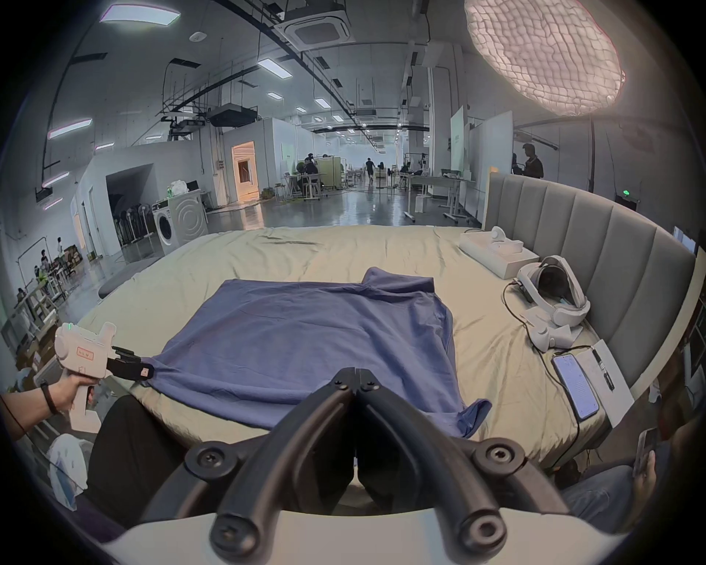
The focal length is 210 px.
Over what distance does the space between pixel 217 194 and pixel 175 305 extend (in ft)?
25.680

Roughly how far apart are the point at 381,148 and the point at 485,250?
7091mm

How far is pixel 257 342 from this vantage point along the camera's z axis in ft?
1.315

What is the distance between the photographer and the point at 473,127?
2.890 m

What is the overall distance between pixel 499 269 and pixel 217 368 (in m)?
0.836

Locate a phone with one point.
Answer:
(576, 387)

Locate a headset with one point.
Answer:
(553, 294)

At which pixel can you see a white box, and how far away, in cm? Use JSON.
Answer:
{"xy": [492, 249], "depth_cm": 65.3}

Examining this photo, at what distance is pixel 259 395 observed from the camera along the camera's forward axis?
28.2 cm

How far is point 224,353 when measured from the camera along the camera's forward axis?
1.207 feet

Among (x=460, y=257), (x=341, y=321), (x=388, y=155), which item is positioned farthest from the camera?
(x=388, y=155)

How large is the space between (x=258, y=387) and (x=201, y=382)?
0.123m

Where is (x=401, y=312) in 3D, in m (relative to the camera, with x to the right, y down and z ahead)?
(0.114, 0.068, 0.481)

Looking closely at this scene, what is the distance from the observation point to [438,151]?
476.7 centimetres

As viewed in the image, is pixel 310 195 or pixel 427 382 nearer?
pixel 427 382

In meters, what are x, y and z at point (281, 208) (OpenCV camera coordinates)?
(-1.784, -1.869, 4.856)

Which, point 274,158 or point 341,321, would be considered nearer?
point 341,321

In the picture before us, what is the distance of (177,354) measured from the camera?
1.126ft

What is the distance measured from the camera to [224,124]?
489.8cm

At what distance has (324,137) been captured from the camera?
6.199 m

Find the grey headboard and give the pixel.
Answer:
[591, 249]
